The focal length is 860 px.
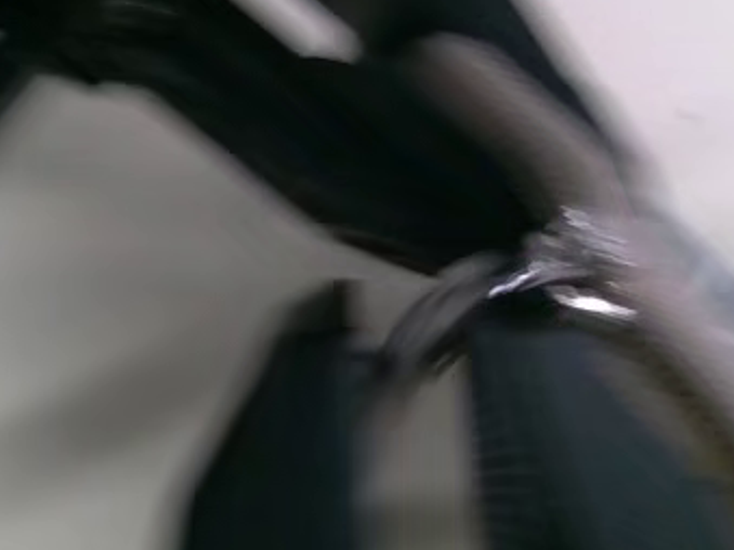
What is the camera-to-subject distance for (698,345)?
3.33 inches

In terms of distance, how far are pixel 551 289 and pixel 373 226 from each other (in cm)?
2.2

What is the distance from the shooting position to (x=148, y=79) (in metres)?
0.106

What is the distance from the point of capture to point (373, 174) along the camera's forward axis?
0.324ft

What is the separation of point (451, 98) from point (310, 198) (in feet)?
0.066

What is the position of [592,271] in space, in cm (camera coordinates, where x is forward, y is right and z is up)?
(9.0, 2.3, 0.0)

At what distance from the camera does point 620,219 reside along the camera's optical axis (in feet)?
0.305

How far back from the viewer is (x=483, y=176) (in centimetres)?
9.6

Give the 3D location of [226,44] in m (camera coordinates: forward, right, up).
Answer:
(0.102, -0.017, 0.028)

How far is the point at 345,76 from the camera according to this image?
101mm

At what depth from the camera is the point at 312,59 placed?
0.332 feet

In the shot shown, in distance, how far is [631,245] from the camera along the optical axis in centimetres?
9.1

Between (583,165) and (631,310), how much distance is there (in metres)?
0.017

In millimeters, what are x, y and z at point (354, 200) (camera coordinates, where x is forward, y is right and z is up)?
(99, -2, 9)

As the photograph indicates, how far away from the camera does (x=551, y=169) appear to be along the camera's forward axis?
0.308 ft

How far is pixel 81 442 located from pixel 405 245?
0.188 ft

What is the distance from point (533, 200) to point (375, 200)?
18 millimetres
